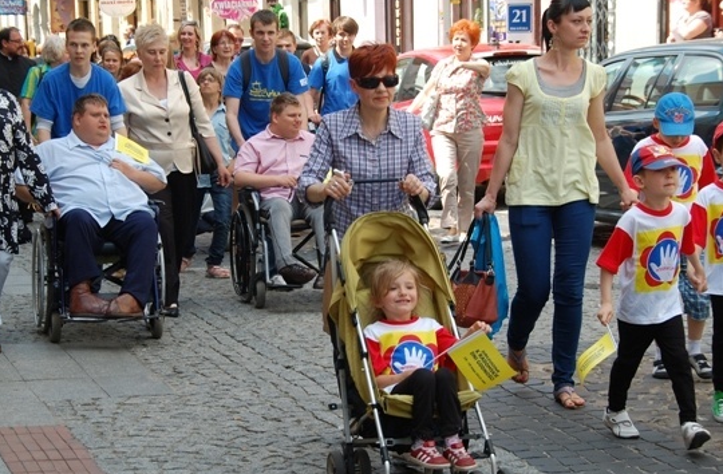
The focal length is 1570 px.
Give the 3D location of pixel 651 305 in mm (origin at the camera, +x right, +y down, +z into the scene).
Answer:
(1290, 307, 6975)

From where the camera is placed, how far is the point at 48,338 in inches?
381

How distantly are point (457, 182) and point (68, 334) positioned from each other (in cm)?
532

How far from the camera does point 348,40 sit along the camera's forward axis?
14.3 m

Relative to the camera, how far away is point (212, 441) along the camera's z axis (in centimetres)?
714

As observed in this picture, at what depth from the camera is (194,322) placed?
1049 centimetres

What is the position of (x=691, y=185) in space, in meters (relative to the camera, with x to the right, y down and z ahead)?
(1.72, -0.27, 8.15)

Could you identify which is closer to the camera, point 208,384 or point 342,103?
point 208,384

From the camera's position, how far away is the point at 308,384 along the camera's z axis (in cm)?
833

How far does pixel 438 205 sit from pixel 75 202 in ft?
26.6

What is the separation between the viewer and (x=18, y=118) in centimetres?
936

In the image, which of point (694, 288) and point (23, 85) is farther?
point (23, 85)

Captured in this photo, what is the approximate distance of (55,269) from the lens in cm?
953

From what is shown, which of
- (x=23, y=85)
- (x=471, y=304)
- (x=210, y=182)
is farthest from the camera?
(x=23, y=85)

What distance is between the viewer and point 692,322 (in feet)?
27.4

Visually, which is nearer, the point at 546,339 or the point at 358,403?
the point at 358,403

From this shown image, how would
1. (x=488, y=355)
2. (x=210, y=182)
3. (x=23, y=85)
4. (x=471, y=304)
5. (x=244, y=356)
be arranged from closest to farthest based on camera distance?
(x=488, y=355) → (x=471, y=304) → (x=244, y=356) → (x=210, y=182) → (x=23, y=85)

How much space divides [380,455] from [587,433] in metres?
1.29

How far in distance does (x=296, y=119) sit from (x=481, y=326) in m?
5.26

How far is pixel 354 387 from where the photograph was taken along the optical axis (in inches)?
249

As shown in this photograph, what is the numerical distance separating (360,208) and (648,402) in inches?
73.3

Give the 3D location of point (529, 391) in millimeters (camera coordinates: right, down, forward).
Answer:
(870, 801, 8111)

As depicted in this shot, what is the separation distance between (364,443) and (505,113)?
2206mm
